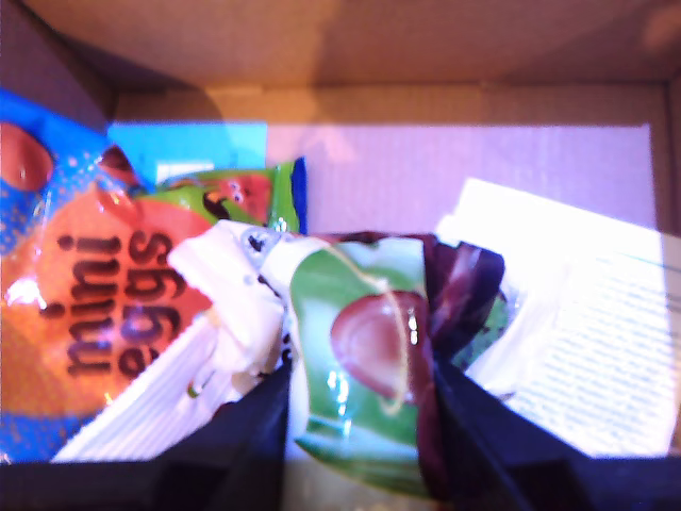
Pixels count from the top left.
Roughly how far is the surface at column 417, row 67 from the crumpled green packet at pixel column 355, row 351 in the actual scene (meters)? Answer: 0.113 m
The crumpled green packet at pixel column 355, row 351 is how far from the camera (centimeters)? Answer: 9.7 cm
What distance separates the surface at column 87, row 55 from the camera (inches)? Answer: 6.7 in
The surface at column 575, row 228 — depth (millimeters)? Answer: 155 mm
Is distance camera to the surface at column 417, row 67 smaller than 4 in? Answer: no
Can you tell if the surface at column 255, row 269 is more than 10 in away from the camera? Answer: no
